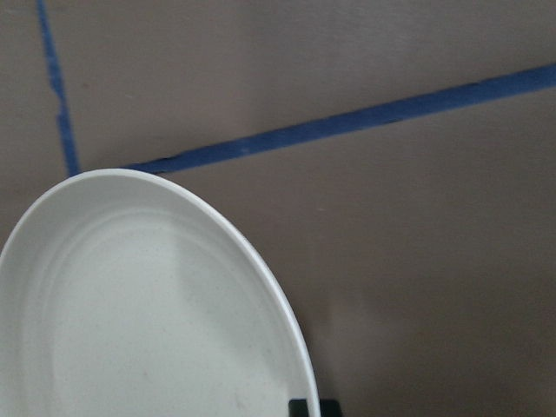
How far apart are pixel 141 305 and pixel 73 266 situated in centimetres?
5.0

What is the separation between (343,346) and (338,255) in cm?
5.1

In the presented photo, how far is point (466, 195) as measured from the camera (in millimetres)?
198

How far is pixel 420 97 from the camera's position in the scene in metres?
0.203

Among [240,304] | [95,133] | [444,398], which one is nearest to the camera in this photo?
[240,304]

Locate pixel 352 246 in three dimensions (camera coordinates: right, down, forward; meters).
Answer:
(0.040, 0.021, 0.220)

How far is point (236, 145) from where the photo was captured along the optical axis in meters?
0.235

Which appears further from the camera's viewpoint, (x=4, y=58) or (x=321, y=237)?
(x=4, y=58)

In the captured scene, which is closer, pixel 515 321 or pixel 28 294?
pixel 515 321

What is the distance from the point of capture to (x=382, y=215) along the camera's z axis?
214mm

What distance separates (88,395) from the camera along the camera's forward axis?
228 millimetres

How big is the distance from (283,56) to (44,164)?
0.185 m

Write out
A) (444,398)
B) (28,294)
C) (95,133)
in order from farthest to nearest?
(95,133), (28,294), (444,398)

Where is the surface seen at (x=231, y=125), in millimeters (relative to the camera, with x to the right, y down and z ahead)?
(-28, -48, 236)

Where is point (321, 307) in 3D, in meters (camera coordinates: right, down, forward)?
(0.024, 0.057, 0.226)

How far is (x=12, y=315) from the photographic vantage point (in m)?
0.234

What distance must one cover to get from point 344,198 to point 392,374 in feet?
0.321

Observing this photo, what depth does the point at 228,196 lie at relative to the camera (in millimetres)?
236

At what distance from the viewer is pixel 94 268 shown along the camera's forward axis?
8.70 inches

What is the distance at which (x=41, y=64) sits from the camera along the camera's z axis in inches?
10.98

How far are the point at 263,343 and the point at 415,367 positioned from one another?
88 mm

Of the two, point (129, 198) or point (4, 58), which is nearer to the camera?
point (129, 198)

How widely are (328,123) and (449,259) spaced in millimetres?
94
